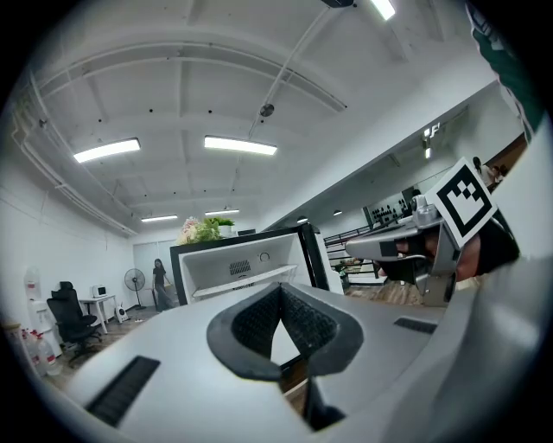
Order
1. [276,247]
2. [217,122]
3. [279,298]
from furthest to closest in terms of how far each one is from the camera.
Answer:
[217,122]
[276,247]
[279,298]

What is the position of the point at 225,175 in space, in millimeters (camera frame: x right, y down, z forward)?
(-1613, -1357, 3792)

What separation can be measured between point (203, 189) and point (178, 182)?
0.92 meters

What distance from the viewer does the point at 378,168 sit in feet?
13.79

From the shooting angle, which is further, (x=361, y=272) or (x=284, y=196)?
(x=284, y=196)

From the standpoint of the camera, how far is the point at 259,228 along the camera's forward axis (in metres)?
6.11

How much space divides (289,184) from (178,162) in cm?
314.5

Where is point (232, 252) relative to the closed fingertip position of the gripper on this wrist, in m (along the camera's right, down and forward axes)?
(-0.150, 0.053, 0.283)

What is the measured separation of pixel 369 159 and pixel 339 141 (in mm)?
795

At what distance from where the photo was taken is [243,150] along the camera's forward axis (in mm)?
1973

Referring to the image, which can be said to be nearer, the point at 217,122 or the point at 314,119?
the point at 217,122

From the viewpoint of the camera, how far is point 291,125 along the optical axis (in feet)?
8.57

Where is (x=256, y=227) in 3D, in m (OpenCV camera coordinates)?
(-0.979, 0.441, 6.097)

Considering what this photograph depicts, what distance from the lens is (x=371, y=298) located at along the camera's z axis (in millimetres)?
1605

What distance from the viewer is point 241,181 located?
4.35m

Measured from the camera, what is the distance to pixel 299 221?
20.179 feet

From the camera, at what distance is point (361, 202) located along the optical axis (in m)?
5.07

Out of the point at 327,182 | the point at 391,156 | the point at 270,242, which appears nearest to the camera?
the point at 270,242

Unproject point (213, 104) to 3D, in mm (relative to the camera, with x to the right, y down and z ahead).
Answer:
(-1097, -1995, 1699)

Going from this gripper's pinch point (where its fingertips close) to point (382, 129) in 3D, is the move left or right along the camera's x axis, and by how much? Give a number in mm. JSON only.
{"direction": "right", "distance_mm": 1791}

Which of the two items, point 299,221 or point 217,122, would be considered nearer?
point 217,122

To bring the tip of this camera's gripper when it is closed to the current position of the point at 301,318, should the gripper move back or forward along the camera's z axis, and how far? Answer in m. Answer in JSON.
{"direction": "back", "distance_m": 0.032}

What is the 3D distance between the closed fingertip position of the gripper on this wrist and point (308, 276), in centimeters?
36.1

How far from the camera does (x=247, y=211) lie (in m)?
5.98

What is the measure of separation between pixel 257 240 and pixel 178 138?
10.293 ft

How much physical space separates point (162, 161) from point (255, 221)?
4.36 meters

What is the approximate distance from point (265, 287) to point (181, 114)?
298.7cm
